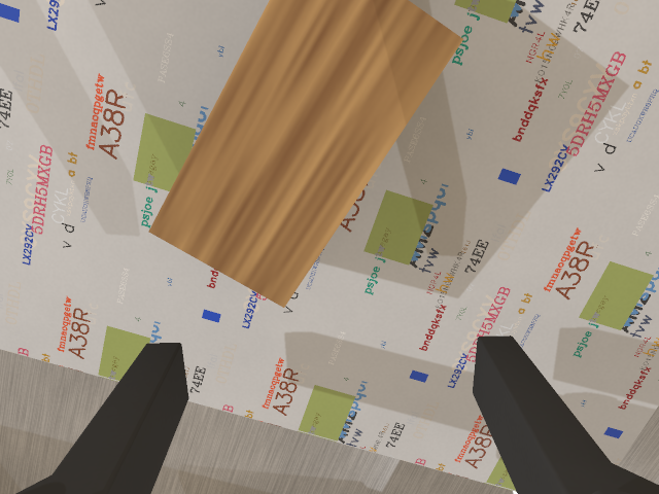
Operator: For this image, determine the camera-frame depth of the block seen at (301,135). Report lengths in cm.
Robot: 8.6
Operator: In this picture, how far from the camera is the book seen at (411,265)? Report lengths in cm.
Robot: 12.1
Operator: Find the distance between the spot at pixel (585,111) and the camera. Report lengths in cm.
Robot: 10.8
